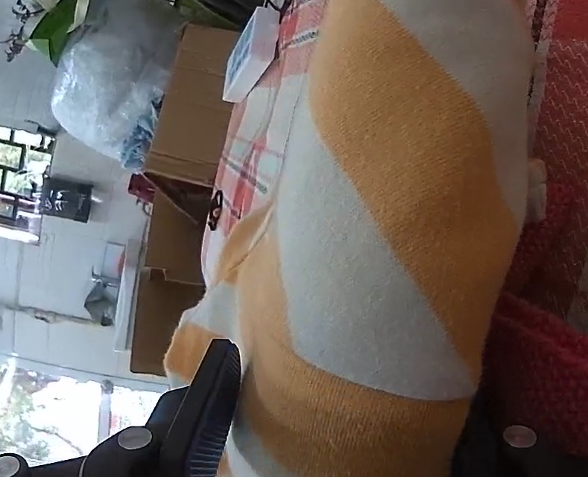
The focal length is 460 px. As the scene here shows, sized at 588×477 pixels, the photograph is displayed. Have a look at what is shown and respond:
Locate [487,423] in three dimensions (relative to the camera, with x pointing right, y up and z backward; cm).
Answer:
(3.8, -3.8, -8.2)

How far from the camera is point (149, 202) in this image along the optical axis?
158.6 cm

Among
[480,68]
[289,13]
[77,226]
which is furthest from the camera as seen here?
[77,226]

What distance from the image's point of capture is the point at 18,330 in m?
1.99

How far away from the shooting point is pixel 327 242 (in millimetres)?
82

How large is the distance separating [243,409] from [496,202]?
0.07 m

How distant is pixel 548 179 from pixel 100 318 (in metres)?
2.20

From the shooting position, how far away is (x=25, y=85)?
164.5 centimetres

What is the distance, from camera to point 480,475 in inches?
2.77

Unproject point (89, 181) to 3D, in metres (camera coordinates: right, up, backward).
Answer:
(-0.900, 0.245, -1.863)

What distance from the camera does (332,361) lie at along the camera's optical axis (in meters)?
0.08

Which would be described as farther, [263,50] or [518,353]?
[263,50]

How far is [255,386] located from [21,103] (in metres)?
2.05

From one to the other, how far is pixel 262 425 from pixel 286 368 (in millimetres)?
16

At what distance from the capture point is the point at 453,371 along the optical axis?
0.08 meters

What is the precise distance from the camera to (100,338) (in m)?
2.10

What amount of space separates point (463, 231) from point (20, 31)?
1787 mm

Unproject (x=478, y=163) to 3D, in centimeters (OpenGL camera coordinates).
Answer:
(3.1, 1.3, -7.3)

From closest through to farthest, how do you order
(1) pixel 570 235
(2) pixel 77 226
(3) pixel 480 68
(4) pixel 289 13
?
1. (3) pixel 480 68
2. (1) pixel 570 235
3. (4) pixel 289 13
4. (2) pixel 77 226

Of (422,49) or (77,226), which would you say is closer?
(422,49)

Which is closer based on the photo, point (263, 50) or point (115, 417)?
point (263, 50)

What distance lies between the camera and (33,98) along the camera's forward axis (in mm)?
1673
